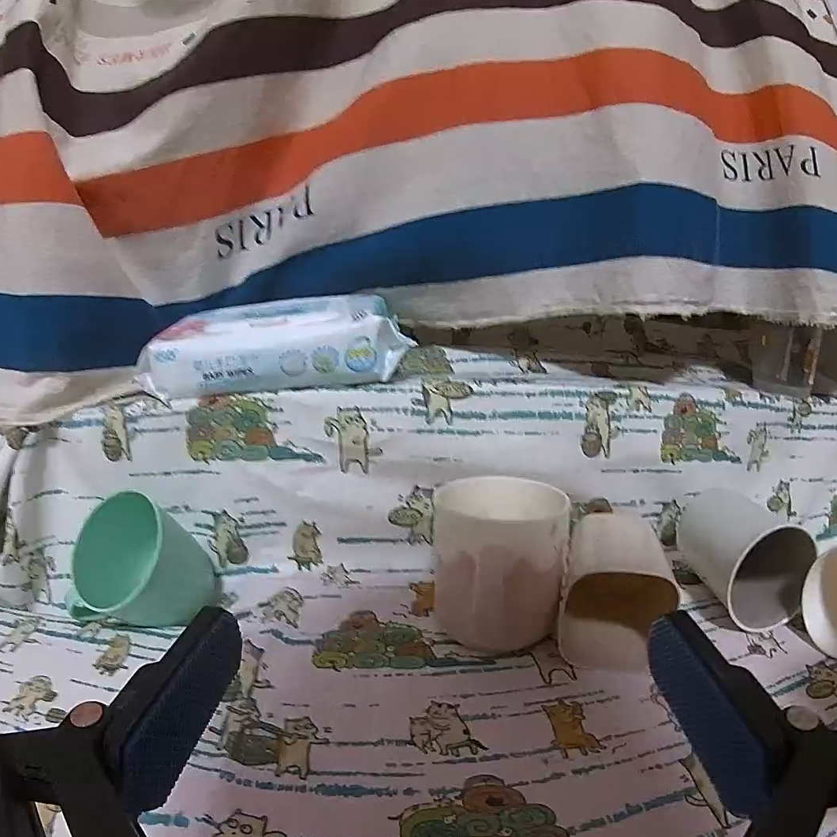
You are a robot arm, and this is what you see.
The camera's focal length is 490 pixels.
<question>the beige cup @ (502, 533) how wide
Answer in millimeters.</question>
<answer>74</answer>
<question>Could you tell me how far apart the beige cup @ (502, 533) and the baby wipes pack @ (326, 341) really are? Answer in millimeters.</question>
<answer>186</answer>
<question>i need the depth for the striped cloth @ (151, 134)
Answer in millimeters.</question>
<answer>278</answer>
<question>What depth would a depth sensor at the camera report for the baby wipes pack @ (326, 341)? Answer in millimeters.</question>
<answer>332</answer>
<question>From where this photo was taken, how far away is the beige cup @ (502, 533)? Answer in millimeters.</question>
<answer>257</answer>
